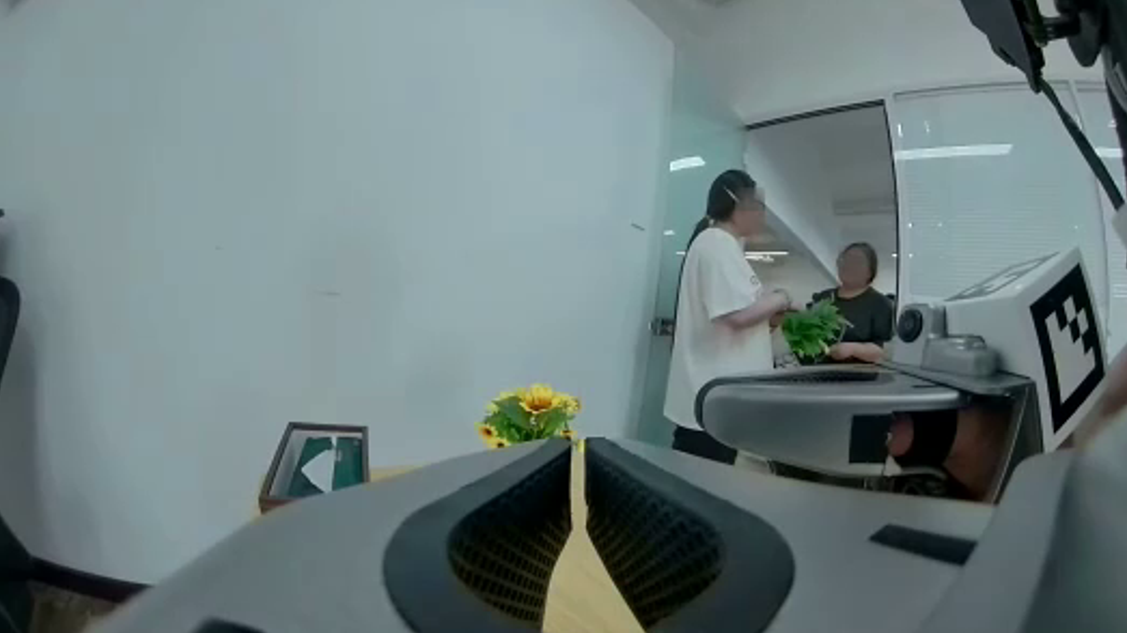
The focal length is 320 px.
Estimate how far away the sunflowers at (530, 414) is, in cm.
59.8
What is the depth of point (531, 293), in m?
1.033
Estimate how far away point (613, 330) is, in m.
1.278
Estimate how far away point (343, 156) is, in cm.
66.4
